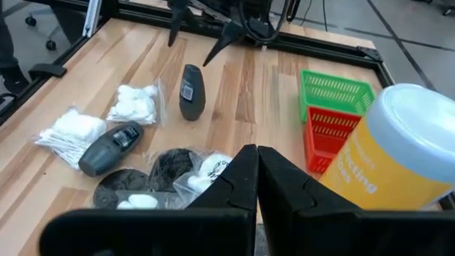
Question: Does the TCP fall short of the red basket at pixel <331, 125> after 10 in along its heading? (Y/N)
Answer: Y.

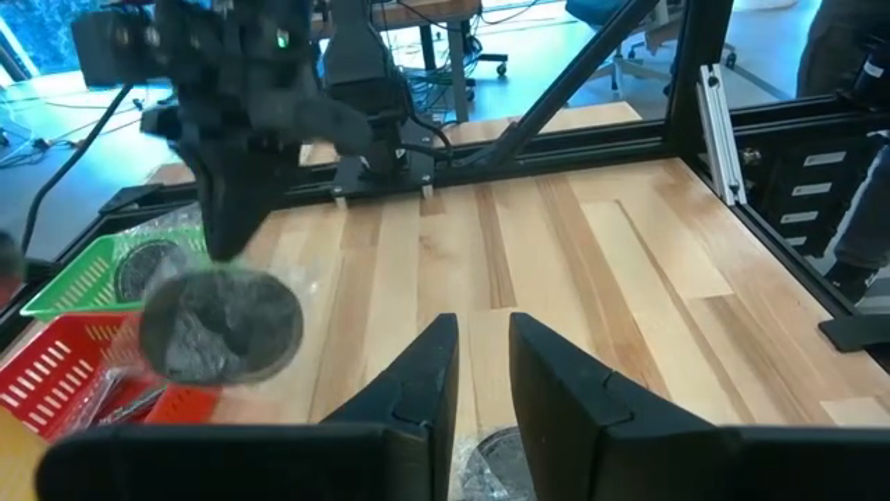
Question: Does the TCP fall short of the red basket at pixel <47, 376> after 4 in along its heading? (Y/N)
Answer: Y.

